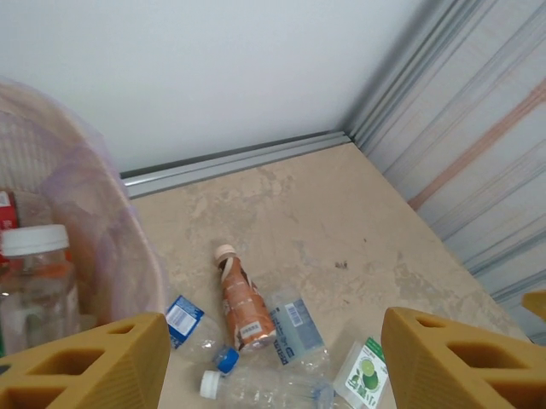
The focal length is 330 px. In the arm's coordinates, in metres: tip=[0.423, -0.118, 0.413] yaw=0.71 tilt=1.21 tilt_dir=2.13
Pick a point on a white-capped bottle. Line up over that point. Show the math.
White-capped bottle: pixel (35, 281)
Where the gripper would land: below the image
Gap right in the image ~ -0.114 m
Gap up in the image ~ 0.077 m
Image right, in the arm's axes = (cos(yaw), sin(yaw)) = (cos(0.71), sin(0.71)) = (0.758, 0.652)
Image up, in the arm's axes = (-sin(yaw), cos(yaw)) = (-0.652, 0.758)
Move = gap right * image right + gap up * image up = -0.114 * (0.758, 0.652) + 0.077 * (-0.652, 0.758) = (-0.137, -0.016) m
New position = tip + move = (0.423, -0.118) + (-0.137, -0.016) = (0.286, -0.134) m
Distance to move = sqrt((-0.137)**2 + (-0.016)**2) = 0.138 m
Lined up before the move (within 0.02 m)? 0.138 >= 0.02, so no
